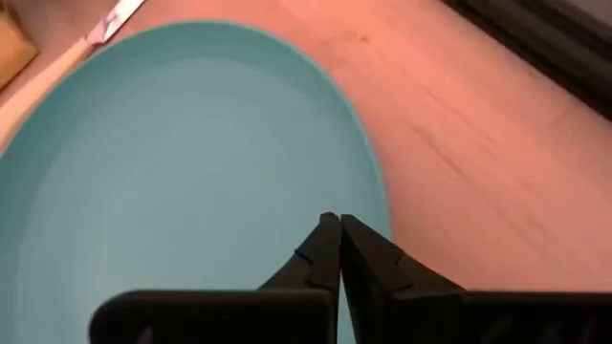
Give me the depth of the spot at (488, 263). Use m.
0.138
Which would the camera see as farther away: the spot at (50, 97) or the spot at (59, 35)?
spot at (59, 35)
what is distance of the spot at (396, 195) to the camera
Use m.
0.157
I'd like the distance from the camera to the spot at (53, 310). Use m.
0.179
